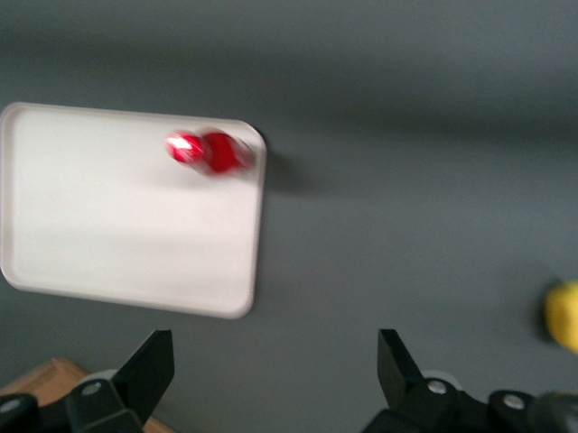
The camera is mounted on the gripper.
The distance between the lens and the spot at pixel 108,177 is 49 cm.
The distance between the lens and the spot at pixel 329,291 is 48 cm.
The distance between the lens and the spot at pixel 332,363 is 49 cm.
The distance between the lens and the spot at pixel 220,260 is 49 cm.
